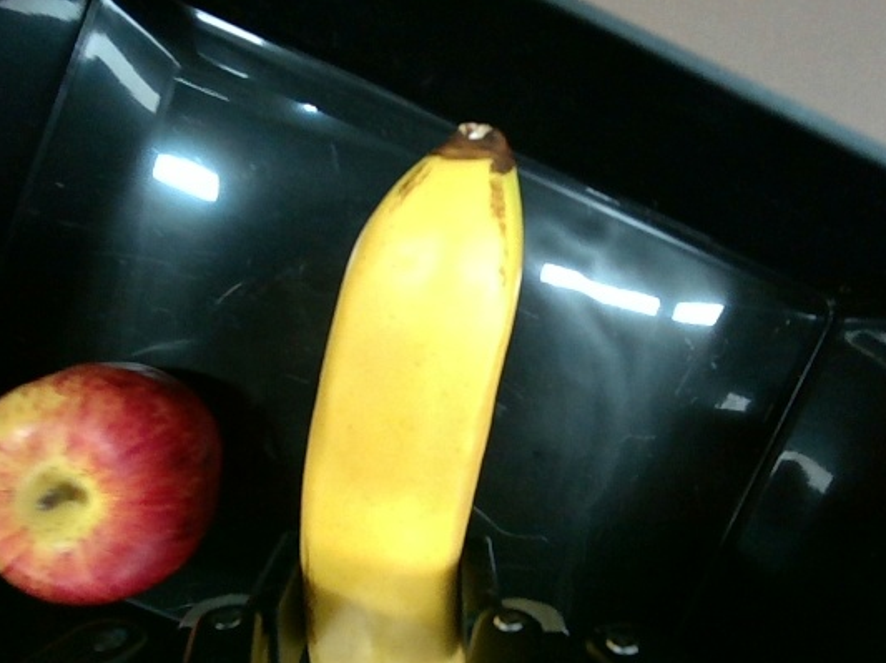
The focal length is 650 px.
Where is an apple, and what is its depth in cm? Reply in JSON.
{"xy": [88, 476], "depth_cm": 17.9}
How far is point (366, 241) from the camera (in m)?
0.13
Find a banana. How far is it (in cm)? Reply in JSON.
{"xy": [424, 314], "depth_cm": 12.9}
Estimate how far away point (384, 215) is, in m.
0.13
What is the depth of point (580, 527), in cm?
25.5
